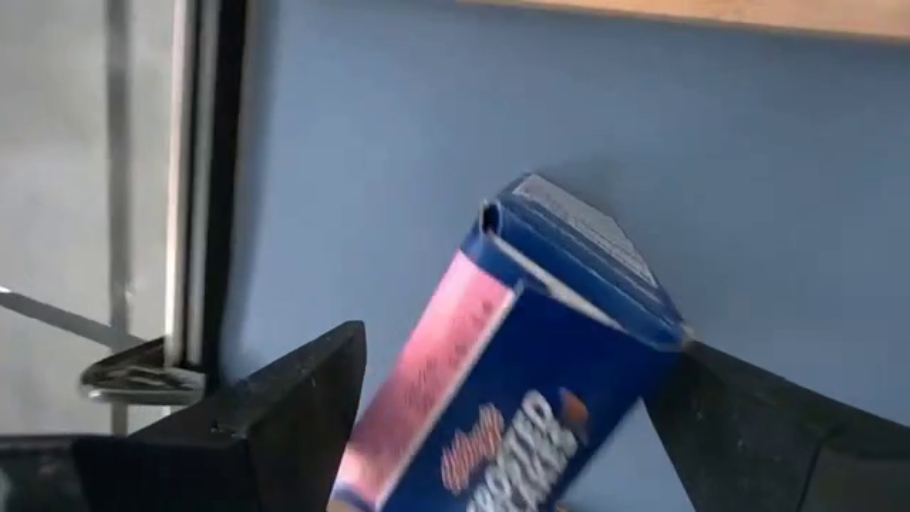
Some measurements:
- In a straight line, how far is the blue cereal box near column 514, row 371 from the fingertips?
- roughly 3.3 cm
